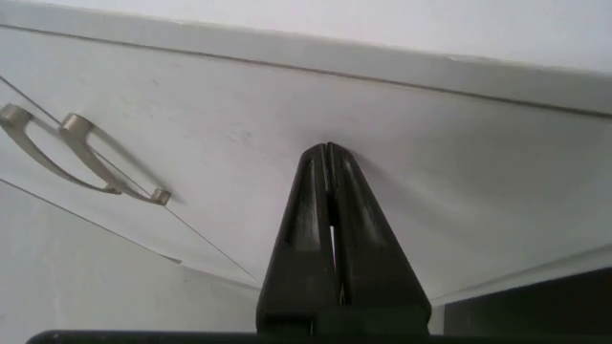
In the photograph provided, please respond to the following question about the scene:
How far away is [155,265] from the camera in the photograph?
0.907 m

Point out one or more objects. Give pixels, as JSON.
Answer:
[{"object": "handles", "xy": [86, 157]}]
